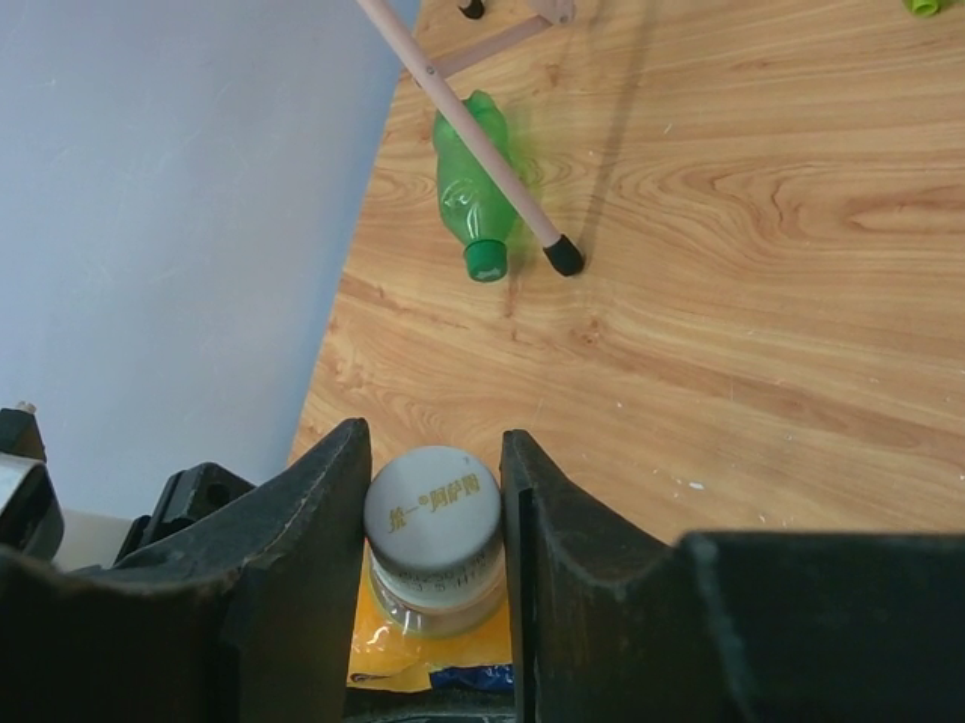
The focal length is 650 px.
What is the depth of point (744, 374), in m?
0.326
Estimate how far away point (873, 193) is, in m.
0.293
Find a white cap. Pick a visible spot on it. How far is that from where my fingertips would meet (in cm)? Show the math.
Where the fingertips would meet: pixel (434, 436), depth ≈ 14.9 cm
White cap: pixel (433, 505), depth ≈ 12.9 cm
Forward = object depth − fingertip depth = 12.9 − 14.9 = -2.0 cm
Right of the fingertips ≈ 0.0 cm
Down from the fingertips ≈ 1.1 cm
Straight-line distance = √(forward² + right² + down²) = √((-2.0)² + 0.0² + 1.1²) = 2.3 cm
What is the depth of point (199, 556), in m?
0.074
